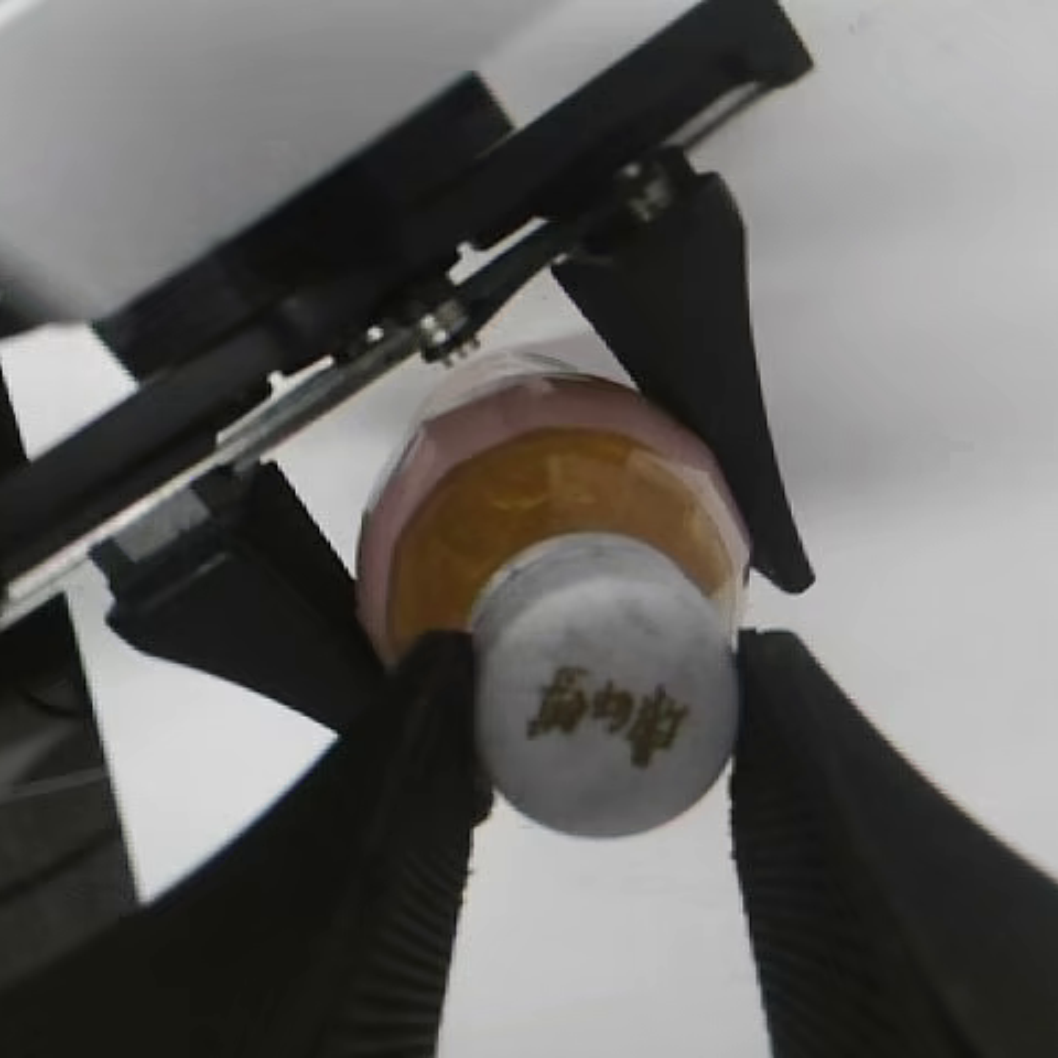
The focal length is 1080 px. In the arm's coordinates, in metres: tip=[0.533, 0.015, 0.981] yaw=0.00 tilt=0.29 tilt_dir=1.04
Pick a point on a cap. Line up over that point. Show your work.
Cap: at (602, 710)
Spot straight below the gripper: (607, 716)
Error right in the picture ≈ -0.002 m
Error up in the picture ≈ 0.003 m
Picture right, in the arm's axes = (cos(yaw), sin(yaw)) = (cos(0.00), sin(0.00)) = (1.000, 0.000)
Picture up, in the arm's axes = (-sin(yaw), cos(yaw)) = (0.000, 1.000)
Move = error right × picture right + error up × picture up = -0.002 × (1.000, 0.000) + 0.003 × (0.000, 1.000) = (-0.002, 0.003) m
Goal = tip + move = (0.533, 0.015) + (-0.002, 0.003) = (0.531, 0.018) m
Length of the move = √((-0.002)² + 0.003²) = 0.004 m
Lined up already (within 0.02 m)? 0.004 < 0.02, so yes
